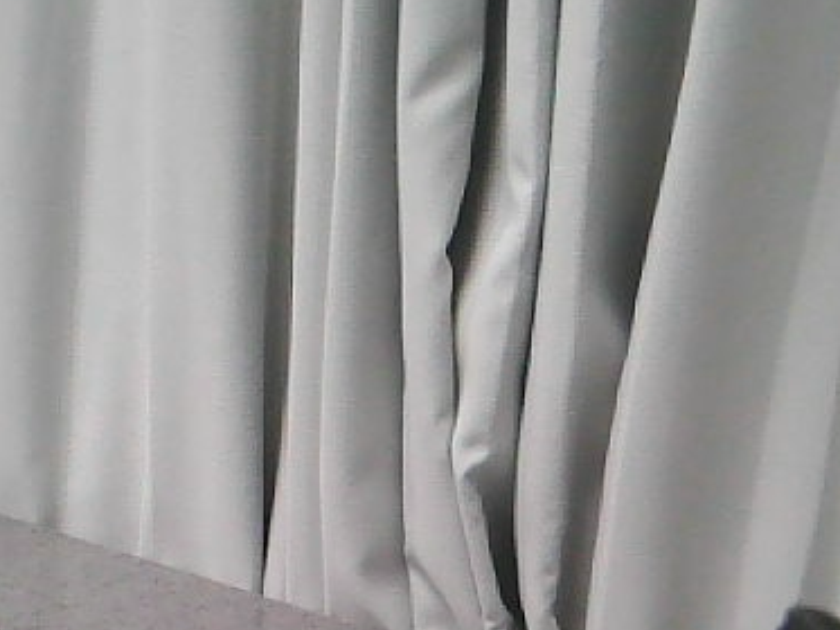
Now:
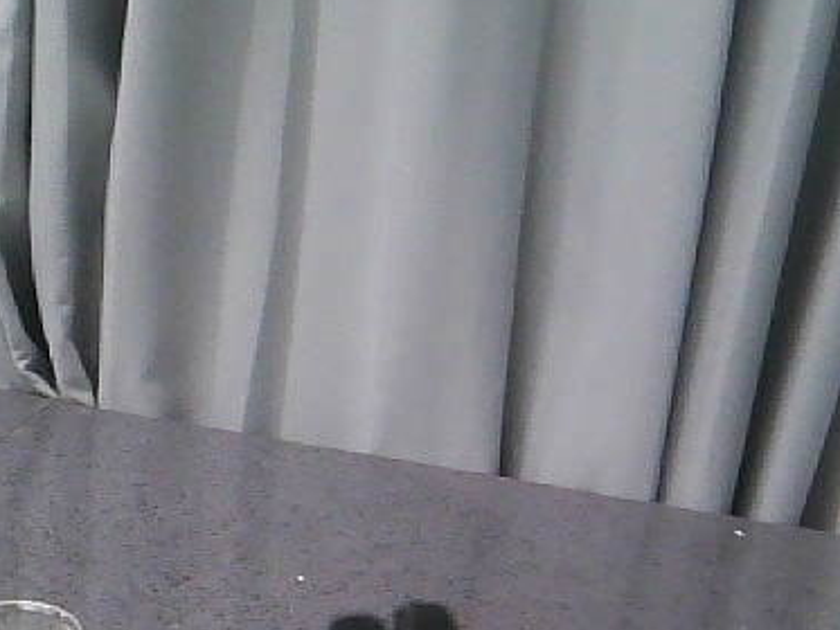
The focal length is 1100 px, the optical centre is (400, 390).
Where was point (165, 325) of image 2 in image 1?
[668, 607]
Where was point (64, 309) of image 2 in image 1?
[548, 580]
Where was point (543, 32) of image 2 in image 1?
out of view
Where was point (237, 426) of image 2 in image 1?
out of view
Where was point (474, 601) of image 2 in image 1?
out of view
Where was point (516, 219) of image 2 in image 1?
out of view
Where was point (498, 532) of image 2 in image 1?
out of view
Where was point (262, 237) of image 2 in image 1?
[801, 506]
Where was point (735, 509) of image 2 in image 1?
out of view
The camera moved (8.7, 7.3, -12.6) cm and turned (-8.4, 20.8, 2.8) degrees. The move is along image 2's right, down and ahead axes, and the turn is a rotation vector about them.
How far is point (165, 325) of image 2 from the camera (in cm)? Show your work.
Same point in image 1: (668, 607)
Lens distortion: small
With the camera's turn undone = (668, 607) rotated by (8.4, -20.8, -2.8) degrees = (267, 435)
Disparity in y = 435 - 325 = 110 px
Pixels from centre = 435 - 390 = 45 px
Depth = (focal length * move down - pixels from centre * move ahead) / disparity = (1100 * 7.3 - 45 * (-12.6)) / 110 = (8030 - (-567)) / 110 = 8597 / 110 = 78.2 cm
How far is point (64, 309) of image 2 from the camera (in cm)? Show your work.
Same point in image 1: (548, 580)
Lens distortion: small
With the camera's turn undone = (548, 580) rotated by (8.4, -20.8, -2.8) degrees = (149, 419)
Disparity in y = 419 - 309 = 110 px
Pixels from centre = 419 - 390 = 29 px
Depth = (focal length * move down - pixels from centre * move ahead) / disparity = (1100 * 7.3 - 29 * (-12.6)) / 110 = (8030 - (-365.4)) / 110 = 8395.4 / 110 = 76.3 cm
